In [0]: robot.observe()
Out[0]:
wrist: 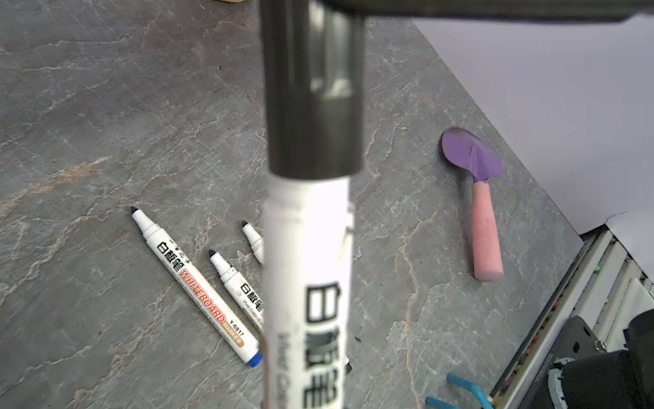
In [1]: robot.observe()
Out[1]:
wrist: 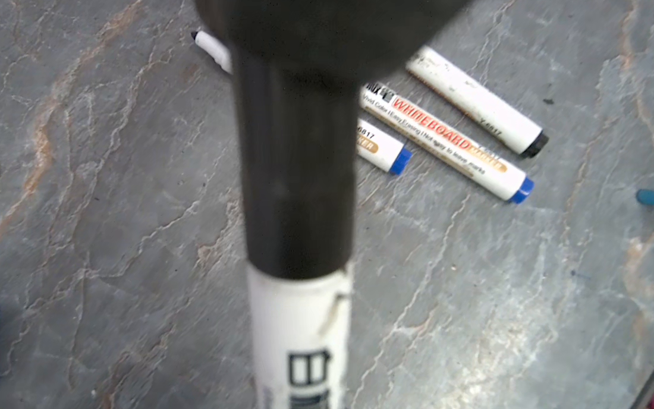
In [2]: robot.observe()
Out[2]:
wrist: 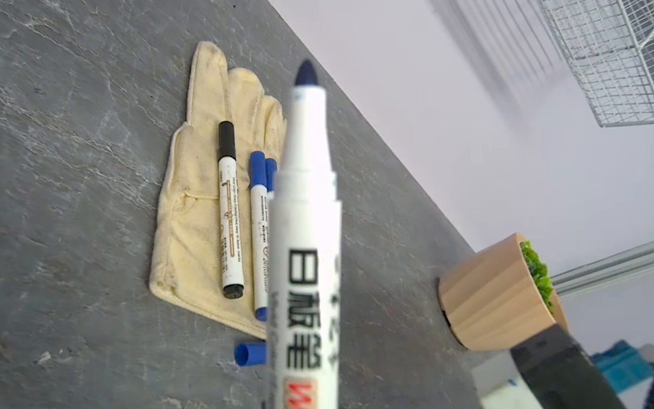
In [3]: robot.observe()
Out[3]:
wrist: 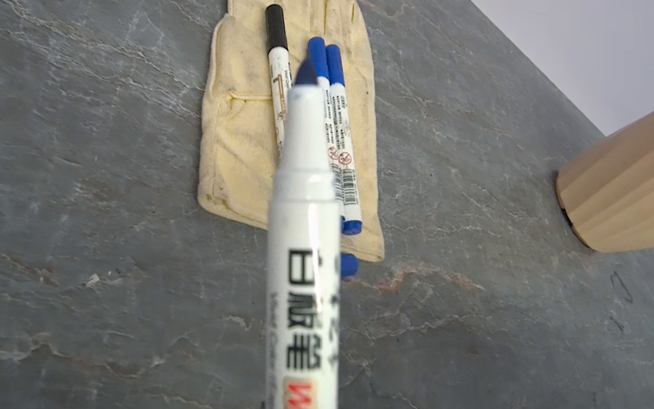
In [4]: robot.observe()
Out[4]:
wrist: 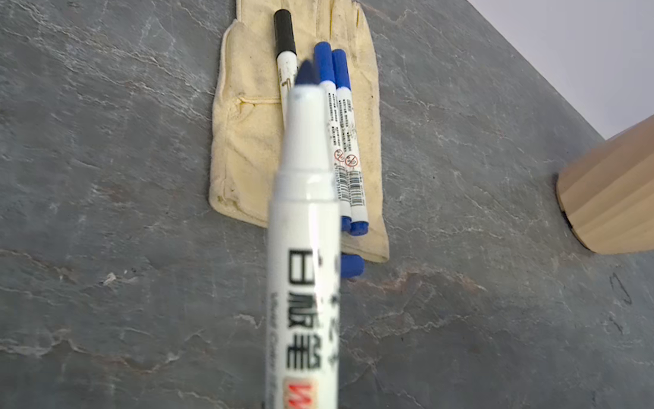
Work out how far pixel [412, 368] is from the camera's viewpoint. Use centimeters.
26.8
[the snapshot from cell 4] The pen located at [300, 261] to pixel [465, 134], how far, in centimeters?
40.0
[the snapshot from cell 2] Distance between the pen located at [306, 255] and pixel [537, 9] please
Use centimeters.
65.6
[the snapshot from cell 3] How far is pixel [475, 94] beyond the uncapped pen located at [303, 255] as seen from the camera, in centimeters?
40.8
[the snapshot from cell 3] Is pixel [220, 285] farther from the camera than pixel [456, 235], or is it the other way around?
pixel [456, 235]
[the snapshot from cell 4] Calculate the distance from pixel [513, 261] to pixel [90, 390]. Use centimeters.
36.2
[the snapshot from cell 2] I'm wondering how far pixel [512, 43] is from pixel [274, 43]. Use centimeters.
35.6
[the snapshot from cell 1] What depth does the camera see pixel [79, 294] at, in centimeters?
16.8
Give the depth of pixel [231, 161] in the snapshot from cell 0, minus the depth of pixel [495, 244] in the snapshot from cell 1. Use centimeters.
12.8
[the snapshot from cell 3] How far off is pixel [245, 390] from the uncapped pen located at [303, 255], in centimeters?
15.3
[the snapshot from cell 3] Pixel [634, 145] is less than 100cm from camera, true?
yes
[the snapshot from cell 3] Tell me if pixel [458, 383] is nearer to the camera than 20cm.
no
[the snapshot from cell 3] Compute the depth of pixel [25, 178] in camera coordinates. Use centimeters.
16.4
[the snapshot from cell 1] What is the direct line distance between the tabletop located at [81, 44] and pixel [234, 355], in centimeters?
17.1
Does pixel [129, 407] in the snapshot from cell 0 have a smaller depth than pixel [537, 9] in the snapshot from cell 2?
yes
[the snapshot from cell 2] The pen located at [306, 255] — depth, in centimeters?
6.6
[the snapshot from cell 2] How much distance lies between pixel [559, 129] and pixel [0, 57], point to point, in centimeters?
75.0
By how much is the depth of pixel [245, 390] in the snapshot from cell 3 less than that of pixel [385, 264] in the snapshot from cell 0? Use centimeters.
16.7
